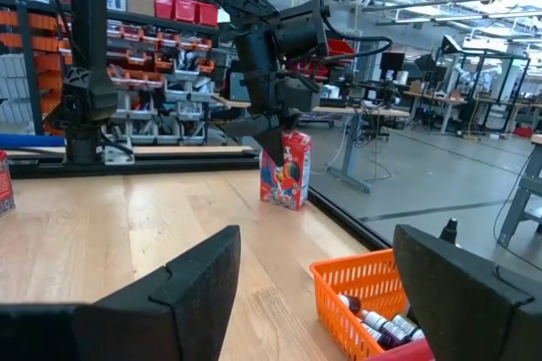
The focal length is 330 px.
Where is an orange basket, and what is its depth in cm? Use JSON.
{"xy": [361, 276], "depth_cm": 33.3}
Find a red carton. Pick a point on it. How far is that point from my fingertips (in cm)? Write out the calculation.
Where the fingertips would meet: pixel (315, 237), depth ~ 10.9 cm
Red carton: pixel (284, 179), depth ~ 53.9 cm
Forward = object depth - fingertip depth = 53.9 - 10.9 = 43.0 cm
Right of the fingertips ~ -1.0 cm
Down from the fingertips ~ -2.3 cm
Distance = sqrt(forward**2 + right**2 + down**2) = sqrt(43.0**2 + (-1.0)**2 + (-2.3)**2) = 43.1 cm
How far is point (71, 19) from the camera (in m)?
0.499
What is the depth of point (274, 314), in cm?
31.9
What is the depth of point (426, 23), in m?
5.198
